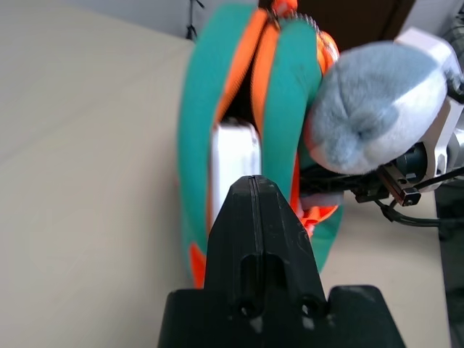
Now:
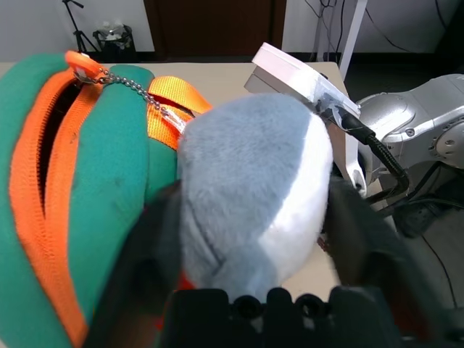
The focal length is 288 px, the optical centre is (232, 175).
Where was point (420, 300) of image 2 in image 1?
on the gripper
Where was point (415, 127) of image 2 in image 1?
out of view
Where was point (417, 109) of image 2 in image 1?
out of view
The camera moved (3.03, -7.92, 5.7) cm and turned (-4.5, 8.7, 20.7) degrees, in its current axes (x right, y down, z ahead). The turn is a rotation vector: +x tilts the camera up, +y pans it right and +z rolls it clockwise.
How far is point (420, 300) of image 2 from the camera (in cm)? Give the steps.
In image 1: it moves with the camera, so can't triangulate
Estimated depth ~ 6.1 cm
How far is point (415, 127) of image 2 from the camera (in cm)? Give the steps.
In image 1: out of view, so can't triangulate
Estimated depth ~ 19.8 cm
